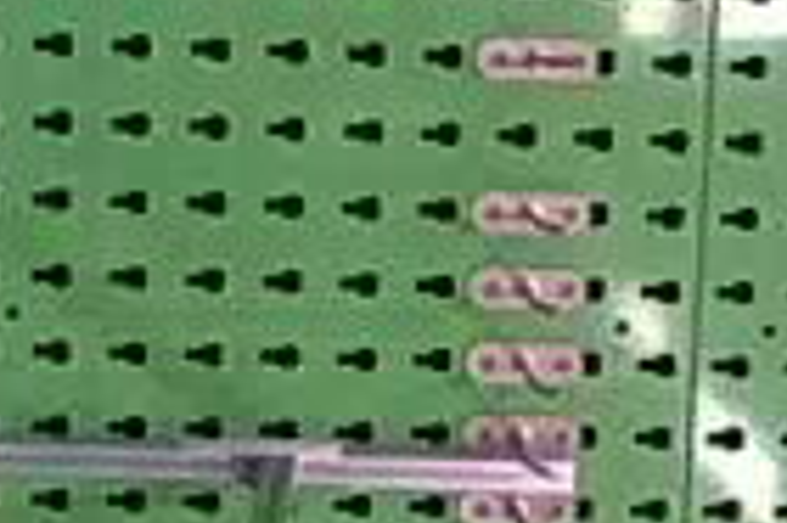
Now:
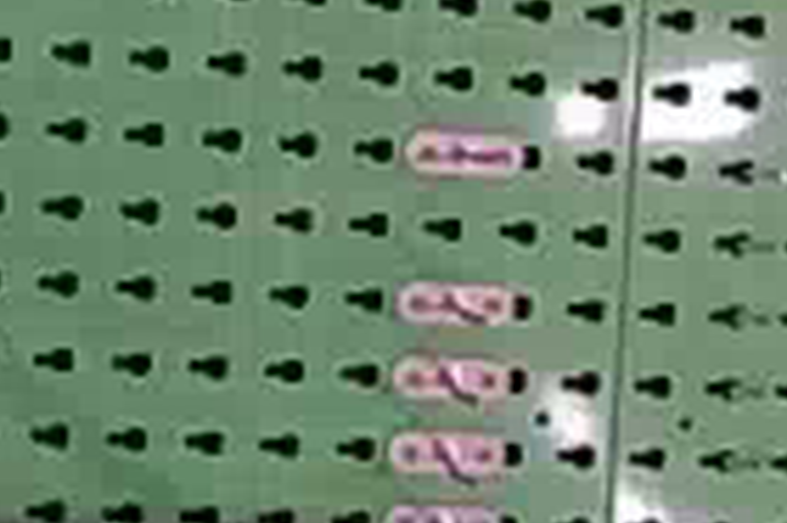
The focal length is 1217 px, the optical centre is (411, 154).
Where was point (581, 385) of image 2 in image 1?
[661, 293]
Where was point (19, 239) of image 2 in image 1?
[87, 157]
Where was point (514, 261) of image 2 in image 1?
[590, 169]
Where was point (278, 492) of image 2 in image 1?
[356, 403]
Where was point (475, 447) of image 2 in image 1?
[553, 357]
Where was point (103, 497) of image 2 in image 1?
[183, 412]
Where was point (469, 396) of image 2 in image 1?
[546, 306]
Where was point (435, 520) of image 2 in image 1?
[515, 430]
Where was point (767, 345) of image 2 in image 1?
out of view
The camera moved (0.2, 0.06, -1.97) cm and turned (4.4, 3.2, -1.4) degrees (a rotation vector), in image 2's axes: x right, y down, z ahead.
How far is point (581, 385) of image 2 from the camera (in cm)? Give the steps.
Same point in image 1: (661, 293)
Lens distortion: small
Without the rotation = (661, 293) rotated by (-4.4, -3.2, 1.4) degrees = (589, 392)
Disparity in x = 589 - 581 = 8 px, too small to triangulate
Estimated depth ≈ 83.5 cm
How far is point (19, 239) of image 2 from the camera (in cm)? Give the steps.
Same point in image 1: (87, 157)
Lens distortion: small
Without the rotation = (87, 157) rotated by (-4.4, -3.2, 1.4) degrees = (11, 243)
Disparity in x = 11 - 19 = -8 px, too small to triangulate
Estimated depth ≈ 78.4 cm
